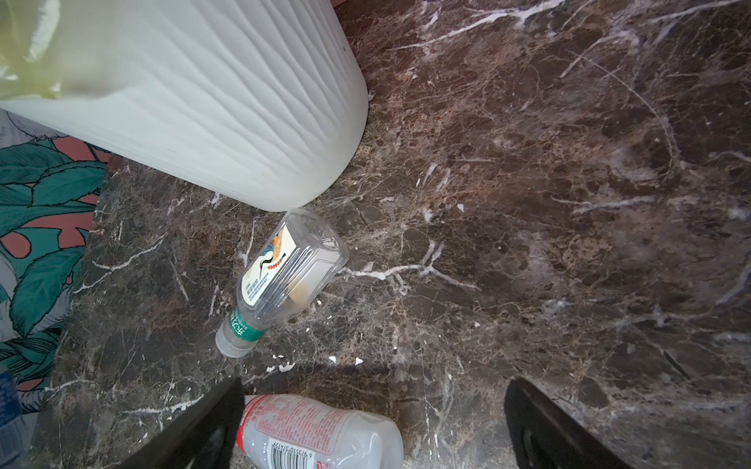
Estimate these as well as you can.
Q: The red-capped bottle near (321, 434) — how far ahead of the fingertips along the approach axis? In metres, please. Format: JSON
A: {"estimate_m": 0.05}
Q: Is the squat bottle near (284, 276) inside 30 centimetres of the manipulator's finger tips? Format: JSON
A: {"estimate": true}
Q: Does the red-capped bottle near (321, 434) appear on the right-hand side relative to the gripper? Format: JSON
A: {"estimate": false}
